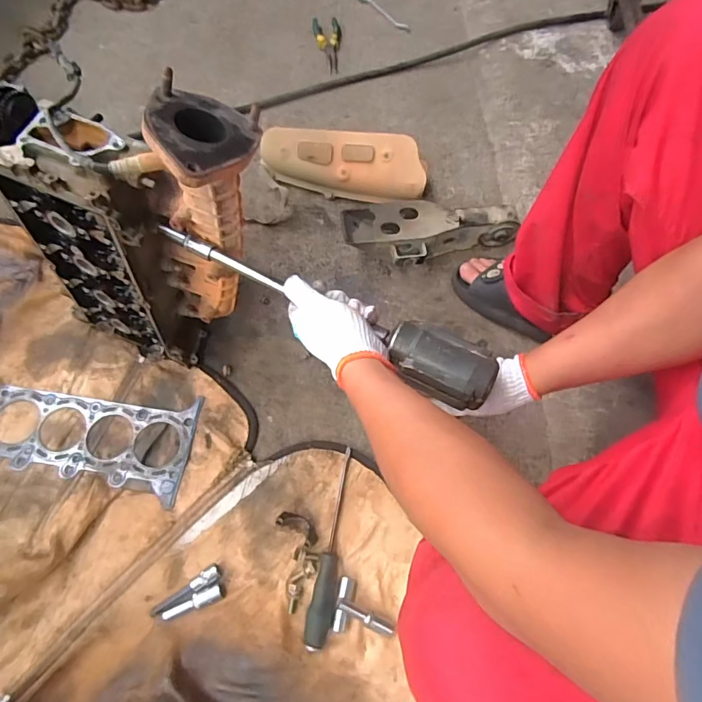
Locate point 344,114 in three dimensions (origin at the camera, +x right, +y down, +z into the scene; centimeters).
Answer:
(-1.7, -53.8, 103.2)

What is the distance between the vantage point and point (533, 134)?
97.5cm

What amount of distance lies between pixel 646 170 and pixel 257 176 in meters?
0.691

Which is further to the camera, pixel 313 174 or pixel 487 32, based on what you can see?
pixel 487 32

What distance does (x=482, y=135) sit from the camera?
1029mm

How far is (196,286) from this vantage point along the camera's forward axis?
2.180 ft

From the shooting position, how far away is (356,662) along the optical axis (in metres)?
0.602

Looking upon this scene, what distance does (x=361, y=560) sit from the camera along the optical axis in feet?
2.120

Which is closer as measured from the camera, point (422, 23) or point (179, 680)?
point (179, 680)

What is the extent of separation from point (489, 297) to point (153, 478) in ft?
2.017

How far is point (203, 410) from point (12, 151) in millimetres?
417

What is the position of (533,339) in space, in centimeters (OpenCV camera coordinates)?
(30.9, -1.9, 79.8)

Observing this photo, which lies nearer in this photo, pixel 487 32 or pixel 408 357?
pixel 408 357

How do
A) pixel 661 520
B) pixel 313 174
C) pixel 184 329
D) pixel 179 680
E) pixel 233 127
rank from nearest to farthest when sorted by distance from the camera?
pixel 661 520
pixel 233 127
pixel 179 680
pixel 184 329
pixel 313 174

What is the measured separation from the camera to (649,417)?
71.0cm

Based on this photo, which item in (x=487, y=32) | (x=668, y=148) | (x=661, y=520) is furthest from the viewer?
(x=487, y=32)

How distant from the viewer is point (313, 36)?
3.685 ft

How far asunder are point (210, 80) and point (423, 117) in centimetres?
51.8

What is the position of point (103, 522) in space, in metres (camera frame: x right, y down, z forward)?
(-0.346, 0.240, 0.629)

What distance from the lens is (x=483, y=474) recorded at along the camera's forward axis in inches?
11.83

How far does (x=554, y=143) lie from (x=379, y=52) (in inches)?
19.71

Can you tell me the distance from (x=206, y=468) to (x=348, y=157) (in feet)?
1.988

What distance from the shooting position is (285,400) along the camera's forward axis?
2.449 feet
